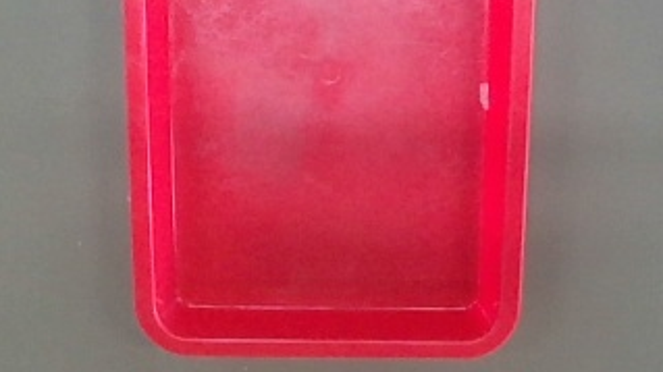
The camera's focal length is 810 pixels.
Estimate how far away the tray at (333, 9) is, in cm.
53.6
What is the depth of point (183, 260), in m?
0.576
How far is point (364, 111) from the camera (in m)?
0.559
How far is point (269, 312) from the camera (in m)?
0.578
